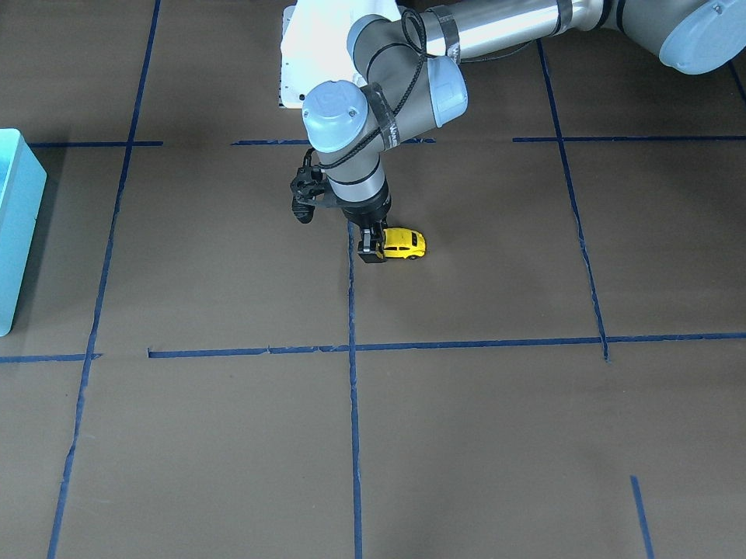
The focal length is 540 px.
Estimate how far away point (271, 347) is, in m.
0.827
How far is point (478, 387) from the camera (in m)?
0.817
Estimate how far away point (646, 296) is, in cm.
88.7
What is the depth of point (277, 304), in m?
0.856
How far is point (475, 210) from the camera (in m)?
0.951
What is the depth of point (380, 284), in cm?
88.1
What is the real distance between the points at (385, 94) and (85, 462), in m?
0.644
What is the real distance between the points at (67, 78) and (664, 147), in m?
1.145
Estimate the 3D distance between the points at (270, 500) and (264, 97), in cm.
71.8
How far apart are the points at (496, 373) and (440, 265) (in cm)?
20.2
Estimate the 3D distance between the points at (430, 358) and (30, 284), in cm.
64.4
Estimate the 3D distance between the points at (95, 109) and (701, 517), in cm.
121.3
